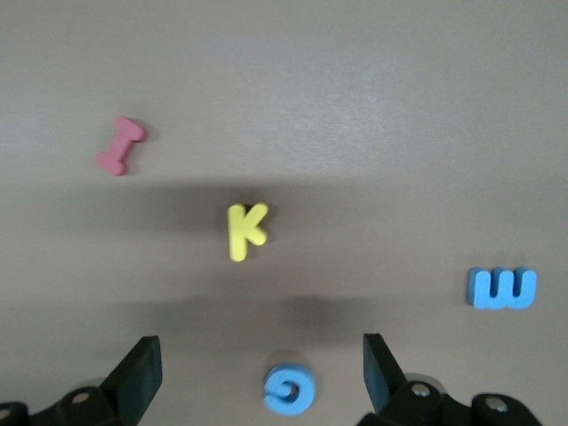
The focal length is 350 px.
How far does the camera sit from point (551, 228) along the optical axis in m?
0.20

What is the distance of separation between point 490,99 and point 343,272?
5.10 inches

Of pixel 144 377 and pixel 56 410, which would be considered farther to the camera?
pixel 144 377

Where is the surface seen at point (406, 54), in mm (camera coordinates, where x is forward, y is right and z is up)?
(189, 68, 88)

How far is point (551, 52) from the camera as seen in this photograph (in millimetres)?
188

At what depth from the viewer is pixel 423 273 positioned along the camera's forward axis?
0.21 meters

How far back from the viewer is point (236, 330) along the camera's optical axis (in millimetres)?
215

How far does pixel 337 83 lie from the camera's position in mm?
192

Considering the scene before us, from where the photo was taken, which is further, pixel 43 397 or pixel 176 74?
pixel 43 397

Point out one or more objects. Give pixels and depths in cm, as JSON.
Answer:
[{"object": "round blue letter", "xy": [289, 389], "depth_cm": 21.5}, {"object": "dark red letter", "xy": [121, 146], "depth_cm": 19.2}]

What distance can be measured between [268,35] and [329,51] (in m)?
0.04

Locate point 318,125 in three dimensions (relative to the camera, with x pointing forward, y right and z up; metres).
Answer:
(0.195, 0.020, 0.049)

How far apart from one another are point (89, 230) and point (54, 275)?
0.122ft

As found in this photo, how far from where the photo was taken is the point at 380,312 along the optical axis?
0.21m

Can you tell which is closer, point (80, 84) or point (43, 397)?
point (80, 84)

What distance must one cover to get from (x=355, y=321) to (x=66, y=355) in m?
0.19

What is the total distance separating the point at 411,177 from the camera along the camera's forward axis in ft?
0.65

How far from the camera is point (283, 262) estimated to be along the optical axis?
208 millimetres
